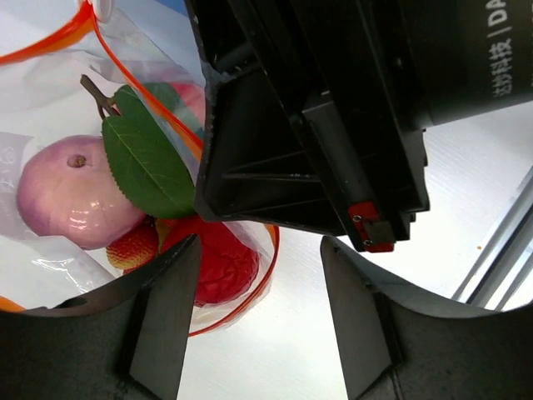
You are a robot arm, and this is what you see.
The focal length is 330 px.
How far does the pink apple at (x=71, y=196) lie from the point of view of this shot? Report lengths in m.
About 0.18 m from the camera.
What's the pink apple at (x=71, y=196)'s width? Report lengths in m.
I'd estimate 0.05 m.
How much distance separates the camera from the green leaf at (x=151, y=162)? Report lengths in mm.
Approximately 186 mm.
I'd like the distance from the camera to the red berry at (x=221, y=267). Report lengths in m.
Roughly 0.19 m from the viewpoint.
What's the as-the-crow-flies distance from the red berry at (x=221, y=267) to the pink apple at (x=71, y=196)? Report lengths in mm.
93 mm
